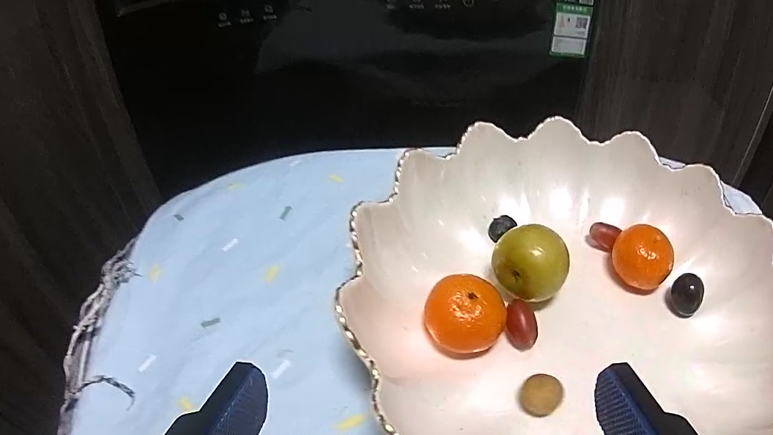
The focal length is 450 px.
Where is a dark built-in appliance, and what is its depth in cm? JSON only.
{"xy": [349, 53], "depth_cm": 47.0}
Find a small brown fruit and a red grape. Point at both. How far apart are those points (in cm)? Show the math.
Small brown fruit: pixel (541, 395), depth ≈ 22.6 cm
Red grape: pixel (522, 325), depth ≈ 25.5 cm
Offset across the image ≈ 3.3 cm
Depth offset = 25.5 - 22.6 = 2.9 cm
Distance = √(offset across the image² + depth offset²) = √(3.3² + 2.9²) = 4.4 cm
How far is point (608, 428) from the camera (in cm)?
9.9
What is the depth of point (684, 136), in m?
0.561
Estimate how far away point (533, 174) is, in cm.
32.8
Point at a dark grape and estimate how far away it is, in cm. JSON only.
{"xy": [686, 294], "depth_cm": 26.2}
